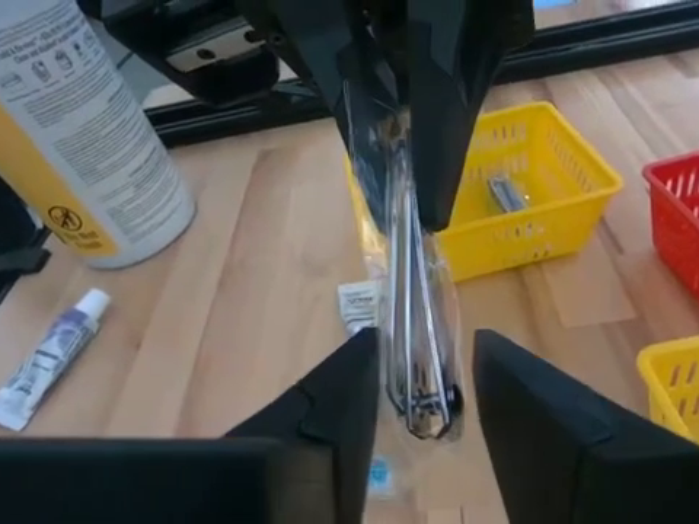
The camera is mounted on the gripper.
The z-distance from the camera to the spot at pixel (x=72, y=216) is 0.367m.
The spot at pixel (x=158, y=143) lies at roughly 0.400m from the camera.
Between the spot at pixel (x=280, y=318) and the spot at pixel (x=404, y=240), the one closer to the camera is the spot at pixel (x=404, y=240).
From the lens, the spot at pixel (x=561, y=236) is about 0.277m away.
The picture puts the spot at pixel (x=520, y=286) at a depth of 0.293m.
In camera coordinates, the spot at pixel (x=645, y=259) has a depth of 0.282m.
